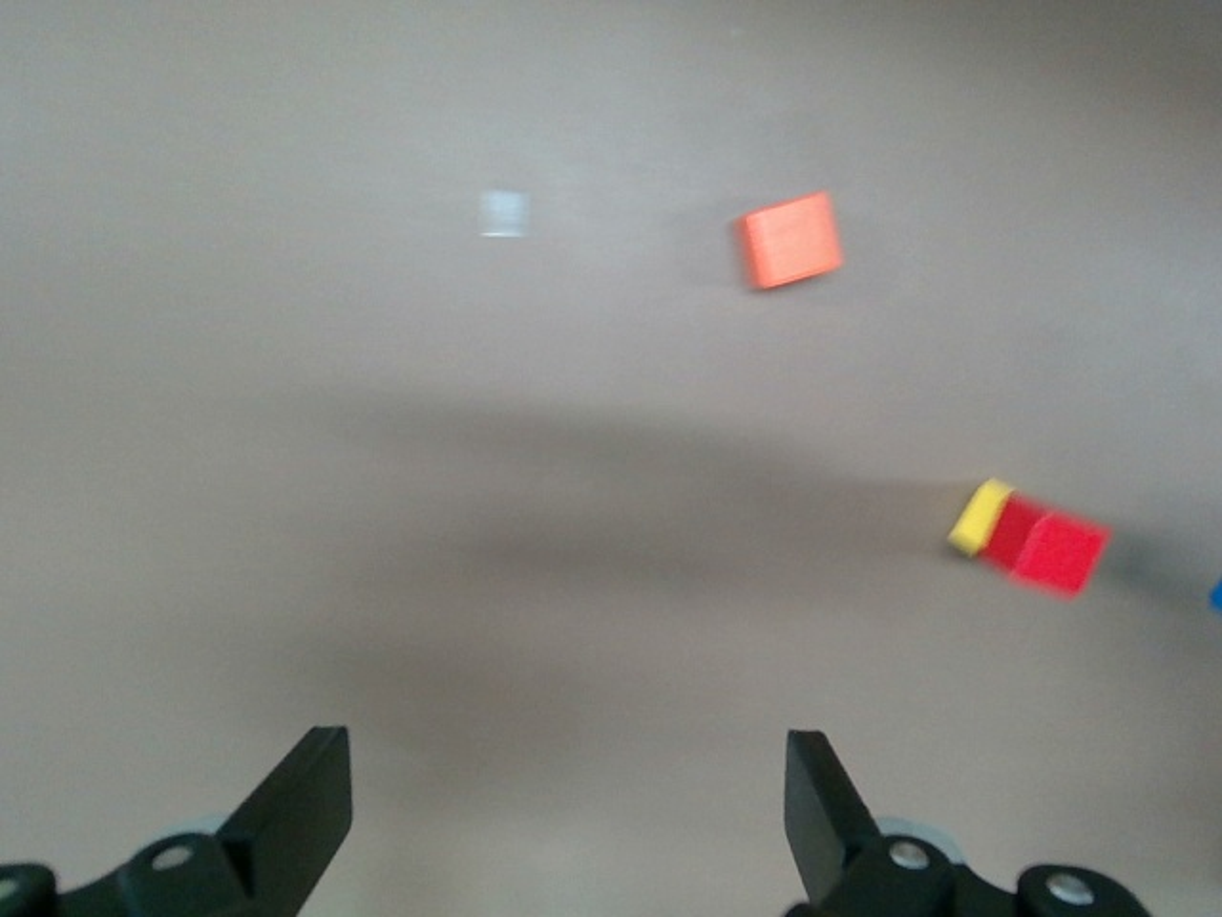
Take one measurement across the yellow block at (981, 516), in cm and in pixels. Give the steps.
True size ≈ 6.1 cm
Edges: (961, 550), (1002, 482)
Apparent size = √((1002 − 961)² + (550 − 482)²) = 79 px
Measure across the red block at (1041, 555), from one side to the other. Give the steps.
True size ≈ 5.1 cm
Edges: (1031, 582), (1058, 511)
Apparent size = √((1058 − 1031)² + (582 − 511)²) = 76 px
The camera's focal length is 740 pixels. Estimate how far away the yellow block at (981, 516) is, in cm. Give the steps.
Distance from the camera = focal length × true size ÷ apparent size = 740 × 6.1 ÷ 79 = 57.1 cm
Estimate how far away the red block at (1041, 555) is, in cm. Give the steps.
Distance from the camera = focal length × true size ÷ apparent size = 740 × 5.1 ÷ 76 = 49.7 cm
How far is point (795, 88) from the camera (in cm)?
49.1
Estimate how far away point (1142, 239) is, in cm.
52.3
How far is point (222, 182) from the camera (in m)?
0.493
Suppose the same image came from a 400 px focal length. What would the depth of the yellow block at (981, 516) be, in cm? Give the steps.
Distance from the camera = focal length × true size ÷ apparent size = 400 × 6.1 ÷ 79 = 30.9 cm
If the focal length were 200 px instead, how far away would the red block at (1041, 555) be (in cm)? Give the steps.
Distance from the camera = focal length × true size ÷ apparent size = 200 × 5.1 ÷ 76 = 13.4 cm
